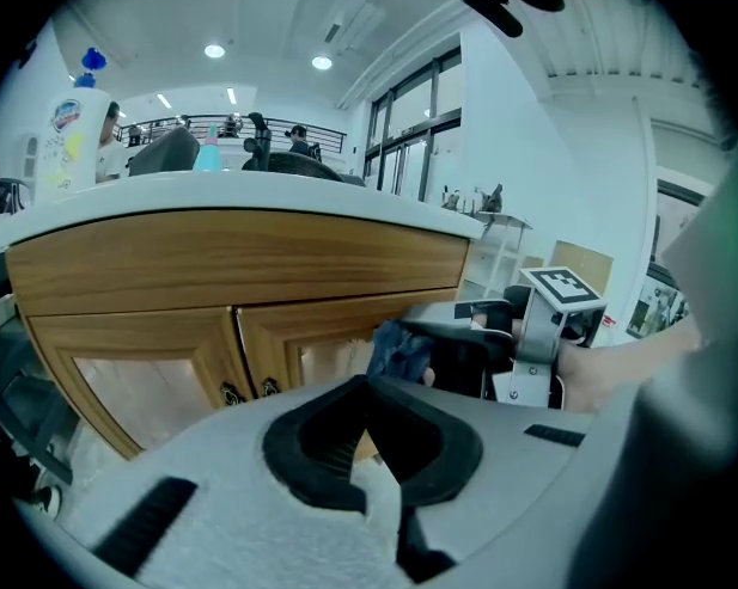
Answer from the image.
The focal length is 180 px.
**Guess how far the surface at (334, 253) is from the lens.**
14.4 centimetres

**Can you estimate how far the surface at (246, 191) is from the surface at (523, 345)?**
21.6 centimetres

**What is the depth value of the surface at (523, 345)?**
10.4 centimetres

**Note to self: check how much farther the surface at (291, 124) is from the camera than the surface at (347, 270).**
375.2 centimetres

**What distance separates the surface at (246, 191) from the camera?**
9.3 centimetres

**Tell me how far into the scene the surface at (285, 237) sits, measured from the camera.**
12.0 centimetres

